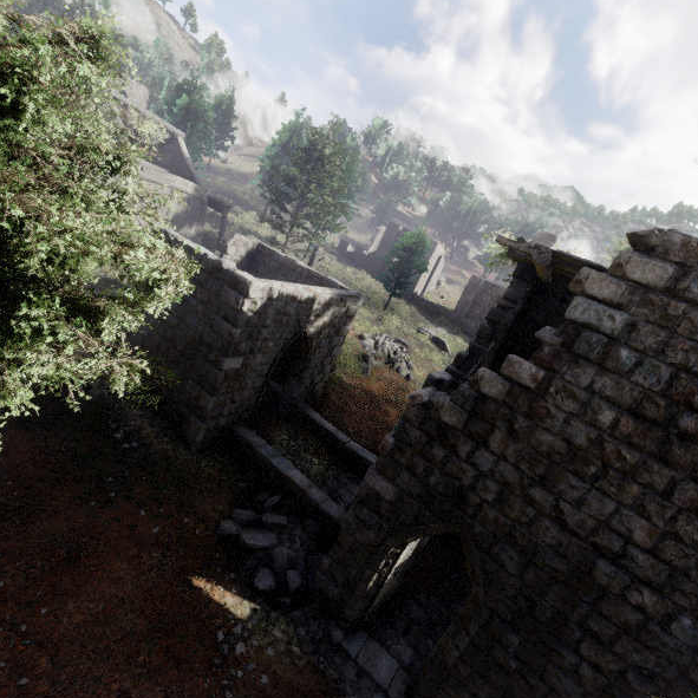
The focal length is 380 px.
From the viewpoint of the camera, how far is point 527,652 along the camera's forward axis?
21.4 feet

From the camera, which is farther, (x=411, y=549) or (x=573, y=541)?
(x=411, y=549)

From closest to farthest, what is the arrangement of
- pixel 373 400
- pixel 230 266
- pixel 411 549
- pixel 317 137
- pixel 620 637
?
pixel 620 637, pixel 411 549, pixel 230 266, pixel 373 400, pixel 317 137

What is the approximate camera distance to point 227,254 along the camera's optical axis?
15.2 m

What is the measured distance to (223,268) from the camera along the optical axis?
31.3 ft

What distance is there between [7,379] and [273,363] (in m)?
7.48

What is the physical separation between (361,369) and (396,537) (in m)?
13.1

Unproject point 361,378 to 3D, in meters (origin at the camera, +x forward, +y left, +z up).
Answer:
(19.82, -0.65, -1.52)

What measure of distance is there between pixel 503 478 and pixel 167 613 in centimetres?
652

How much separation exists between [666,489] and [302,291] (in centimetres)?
885

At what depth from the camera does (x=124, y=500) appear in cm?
835

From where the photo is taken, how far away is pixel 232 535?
900cm

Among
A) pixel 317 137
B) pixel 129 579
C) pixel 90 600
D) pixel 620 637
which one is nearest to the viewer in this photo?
pixel 620 637

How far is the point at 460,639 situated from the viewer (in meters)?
7.08

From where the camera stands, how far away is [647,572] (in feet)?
18.5

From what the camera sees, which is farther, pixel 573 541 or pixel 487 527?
pixel 487 527

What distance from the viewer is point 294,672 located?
737 centimetres

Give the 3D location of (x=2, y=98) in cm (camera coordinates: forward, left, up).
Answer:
(459, 436, 316)

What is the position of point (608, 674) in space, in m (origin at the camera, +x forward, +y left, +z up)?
(5.97, -3.96, -4.98)

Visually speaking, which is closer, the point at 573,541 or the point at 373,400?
the point at 573,541

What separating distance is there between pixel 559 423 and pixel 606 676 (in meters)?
3.90

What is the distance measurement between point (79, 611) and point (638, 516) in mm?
9027

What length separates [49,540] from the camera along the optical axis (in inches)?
274
